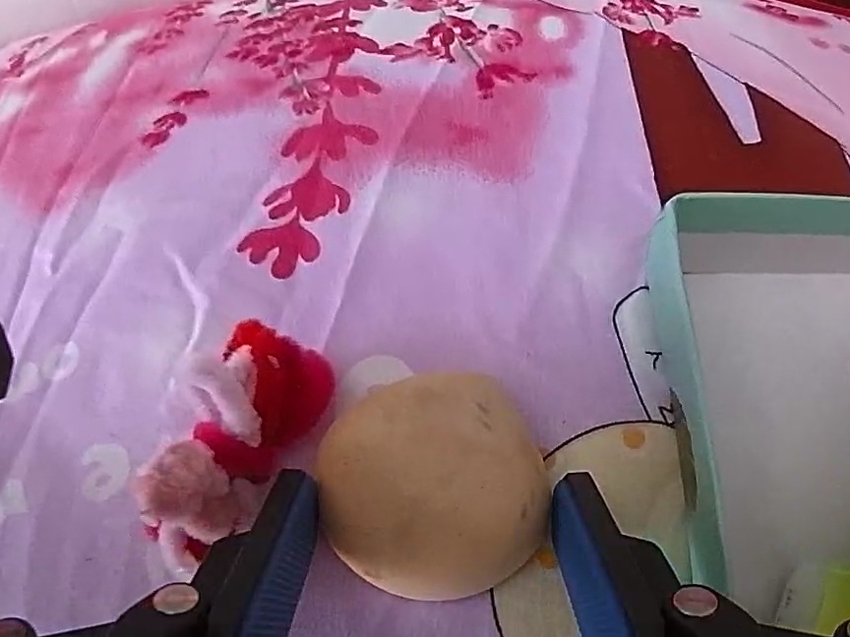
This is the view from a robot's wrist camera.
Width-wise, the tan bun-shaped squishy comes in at 47 mm.
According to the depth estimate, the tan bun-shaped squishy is 113 mm from the camera.
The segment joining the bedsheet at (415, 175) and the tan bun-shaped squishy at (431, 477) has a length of 98 mm.
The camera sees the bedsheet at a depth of 177 mm.
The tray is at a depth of 143 mm.
